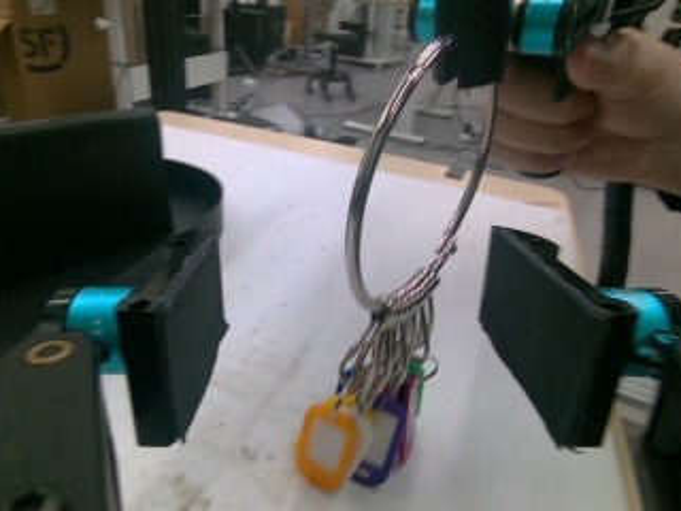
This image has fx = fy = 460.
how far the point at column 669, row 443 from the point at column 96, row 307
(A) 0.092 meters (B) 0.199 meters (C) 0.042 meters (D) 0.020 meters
(A)
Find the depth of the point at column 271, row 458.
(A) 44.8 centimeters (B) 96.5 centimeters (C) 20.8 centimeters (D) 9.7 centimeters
(C)
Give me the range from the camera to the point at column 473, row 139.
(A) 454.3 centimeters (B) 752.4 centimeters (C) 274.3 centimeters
(C)
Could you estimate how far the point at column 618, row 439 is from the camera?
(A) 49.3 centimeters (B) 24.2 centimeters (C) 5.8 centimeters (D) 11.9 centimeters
(B)
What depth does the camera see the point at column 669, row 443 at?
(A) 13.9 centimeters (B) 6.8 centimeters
(B)
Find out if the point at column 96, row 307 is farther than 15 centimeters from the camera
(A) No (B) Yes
(A)
